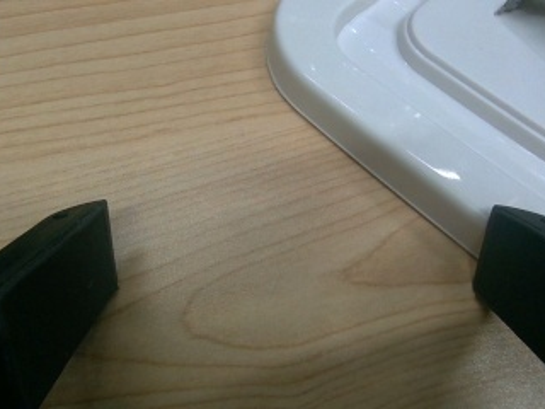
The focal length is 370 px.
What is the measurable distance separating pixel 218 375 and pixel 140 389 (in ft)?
0.06

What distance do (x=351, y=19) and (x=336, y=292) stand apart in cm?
9.3

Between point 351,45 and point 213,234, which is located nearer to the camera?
point 213,234

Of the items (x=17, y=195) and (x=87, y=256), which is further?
(x=17, y=195)

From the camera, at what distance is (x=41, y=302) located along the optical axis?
0.06 metres

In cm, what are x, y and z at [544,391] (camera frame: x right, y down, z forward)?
(6.4, 4.4, 8.8)

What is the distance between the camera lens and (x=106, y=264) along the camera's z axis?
79mm

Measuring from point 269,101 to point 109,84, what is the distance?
5.4 centimetres

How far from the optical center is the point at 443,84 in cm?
11.9

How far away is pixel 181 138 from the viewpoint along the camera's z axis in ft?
0.37

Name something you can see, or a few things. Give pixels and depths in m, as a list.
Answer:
- lid (494, 103): 0.116 m

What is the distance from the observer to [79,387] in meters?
0.08

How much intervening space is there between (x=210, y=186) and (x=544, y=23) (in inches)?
5.05

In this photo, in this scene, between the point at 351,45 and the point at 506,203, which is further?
the point at 351,45

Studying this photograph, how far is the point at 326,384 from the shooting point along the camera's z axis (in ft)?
0.28

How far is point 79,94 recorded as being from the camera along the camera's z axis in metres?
0.12

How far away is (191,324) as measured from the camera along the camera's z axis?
3.58 inches

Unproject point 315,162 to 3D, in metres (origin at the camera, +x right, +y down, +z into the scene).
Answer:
(0.013, -0.013, 0.112)
